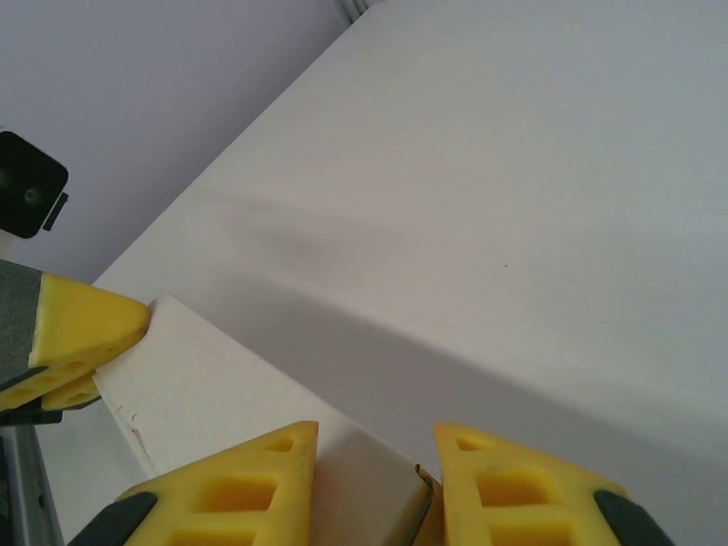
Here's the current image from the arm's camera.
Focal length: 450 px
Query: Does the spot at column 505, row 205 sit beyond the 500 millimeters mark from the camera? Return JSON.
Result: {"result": false}
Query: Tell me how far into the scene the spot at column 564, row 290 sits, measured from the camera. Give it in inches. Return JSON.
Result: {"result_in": 7.8}
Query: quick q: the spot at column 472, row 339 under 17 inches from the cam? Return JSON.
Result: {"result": true}
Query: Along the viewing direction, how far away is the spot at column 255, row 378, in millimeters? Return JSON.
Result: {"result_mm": 121}
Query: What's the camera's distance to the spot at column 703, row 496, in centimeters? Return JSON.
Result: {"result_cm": 13.1}
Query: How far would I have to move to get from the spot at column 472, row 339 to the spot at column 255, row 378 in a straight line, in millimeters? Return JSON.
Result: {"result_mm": 117}
